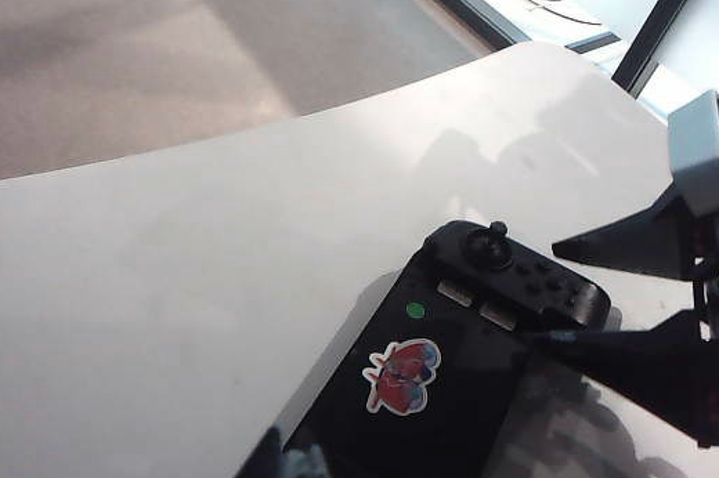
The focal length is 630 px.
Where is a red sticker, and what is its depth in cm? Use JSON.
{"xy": [400, 373], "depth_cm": 30.5}
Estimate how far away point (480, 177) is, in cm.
45.5
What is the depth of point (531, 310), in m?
0.334
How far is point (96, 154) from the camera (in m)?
1.324
